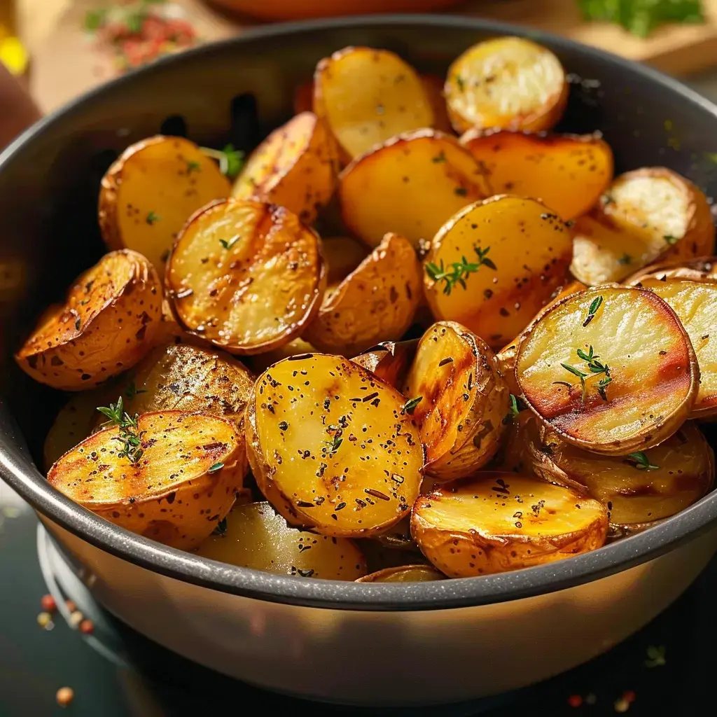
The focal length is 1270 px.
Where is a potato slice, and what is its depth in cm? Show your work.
Position in the image: (157, 475)
Endpoints: (47, 479), (244, 471)
Size in pixels = √((244 - 47)² + (479 - 471)²) = 197 px
True size ≈ 5.0 cm
Distance = focal length · true size / size in pixels = 1270 · 5.0 / 197 = 32.2 cm
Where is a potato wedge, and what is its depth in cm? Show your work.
Position in the image: (504, 524)
Endpoints: (411, 528), (606, 519)
Size in pixels = √((606 - 411)² + (528 - 519)²) = 195 px
True size ≈ 4.8 cm
Distance = focal length · true size / size in pixels = 1270 · 4.8 / 195 = 31.3 cm
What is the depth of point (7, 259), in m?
0.39
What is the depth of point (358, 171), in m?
0.40
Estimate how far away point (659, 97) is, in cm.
42.7
